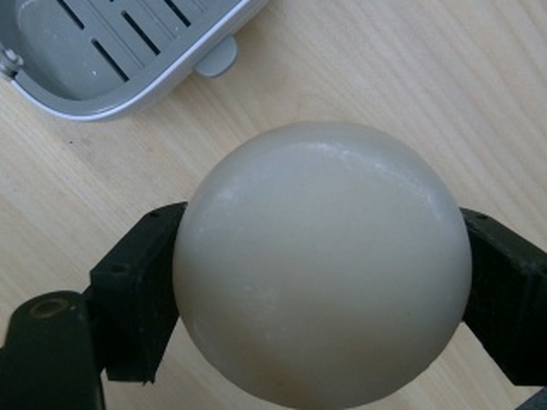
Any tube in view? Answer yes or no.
no

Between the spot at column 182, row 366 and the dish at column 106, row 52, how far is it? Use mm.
169 millimetres

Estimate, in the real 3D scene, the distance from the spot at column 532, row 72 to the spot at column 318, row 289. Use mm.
191 millimetres

